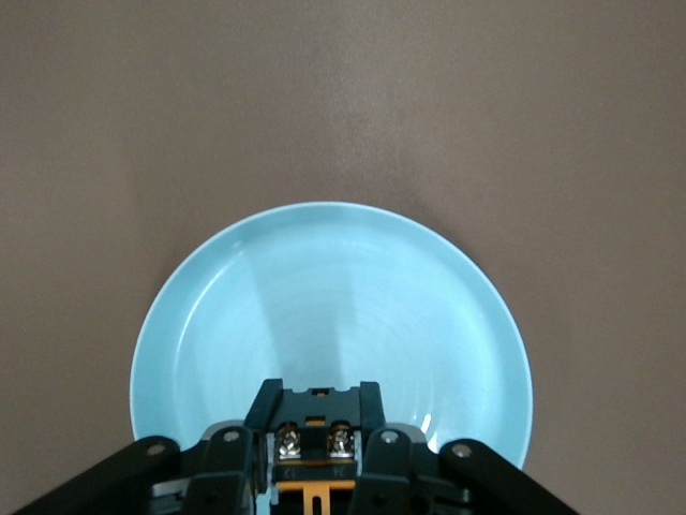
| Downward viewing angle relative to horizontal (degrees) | 86 degrees |
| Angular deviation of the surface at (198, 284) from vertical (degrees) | 51 degrees |
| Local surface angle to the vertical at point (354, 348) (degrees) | 89 degrees |
